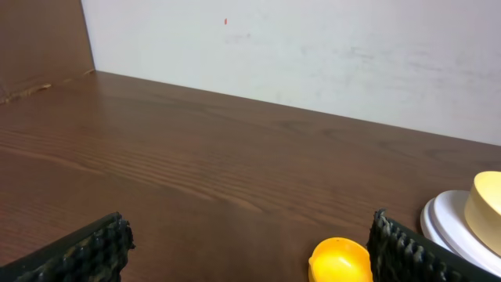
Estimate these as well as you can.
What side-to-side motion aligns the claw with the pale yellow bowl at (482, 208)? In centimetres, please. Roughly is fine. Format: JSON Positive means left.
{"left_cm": -24}
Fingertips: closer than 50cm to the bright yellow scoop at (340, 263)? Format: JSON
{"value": true}
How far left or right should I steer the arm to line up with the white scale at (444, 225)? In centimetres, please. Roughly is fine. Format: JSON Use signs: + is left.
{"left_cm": -22}
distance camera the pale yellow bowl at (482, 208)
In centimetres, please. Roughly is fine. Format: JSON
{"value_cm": 26}
